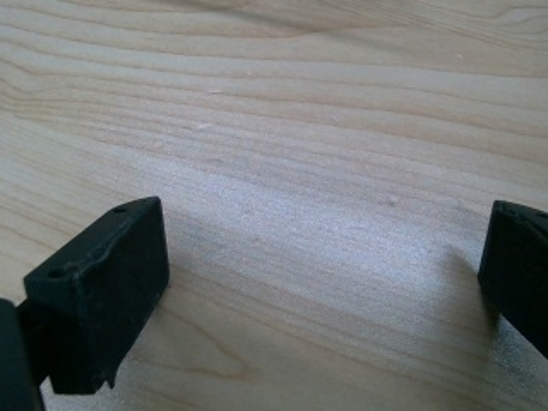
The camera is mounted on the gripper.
Depth of the point at column 463, row 134 from the viewer?
a. 11.9 centimeters b. 36.3 centimeters c. 6.8 centimeters d. 20.7 centimeters
=> a.
need distance the point at column 528, row 302 to the point at column 298, row 62
a. 10.4 centimeters b. 20.4 centimeters c. 2.7 centimeters d. 5.3 centimeters
=> a.
Depth of the point at column 125, row 237 from the viewer?
a. 7.0 centimeters b. 3.9 centimeters
=> a.
What is the true 3D distance from the point at column 463, row 134 to the point at column 464, row 338?
a. 6.5 centimeters b. 0.7 centimeters c. 3.1 centimeters d. 1.5 centimeters
=> a.
quick q: the point at column 464, row 338 farther from cam than the point at column 298, row 62?
a. No b. Yes
=> a.
How far back from the lens is the point at column 528, row 302?
a. 1.8 centimeters b. 3.6 centimeters c. 7.2 centimeters
=> c.
Am I right that the point at column 372, row 71 is closer to the camera than the point at column 177, row 305, or not?
a. Yes b. No
=> b.
